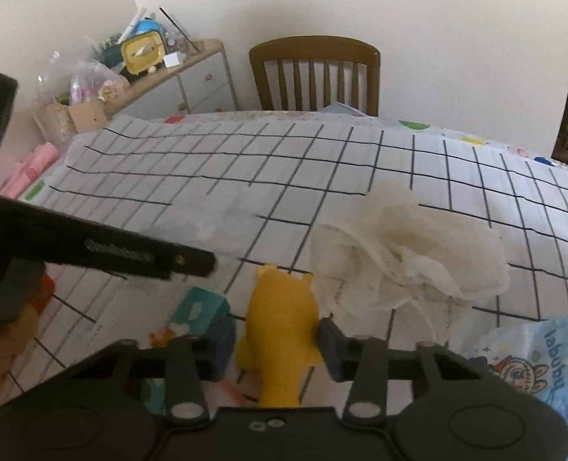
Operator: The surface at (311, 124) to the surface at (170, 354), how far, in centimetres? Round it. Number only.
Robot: 35
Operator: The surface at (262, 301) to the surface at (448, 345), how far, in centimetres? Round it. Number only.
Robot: 12
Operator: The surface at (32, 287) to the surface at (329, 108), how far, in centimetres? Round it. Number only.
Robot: 90
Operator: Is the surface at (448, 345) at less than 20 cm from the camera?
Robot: yes
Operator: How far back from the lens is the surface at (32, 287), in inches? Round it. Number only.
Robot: 5
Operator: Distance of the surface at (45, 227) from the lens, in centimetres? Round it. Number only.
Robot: 9
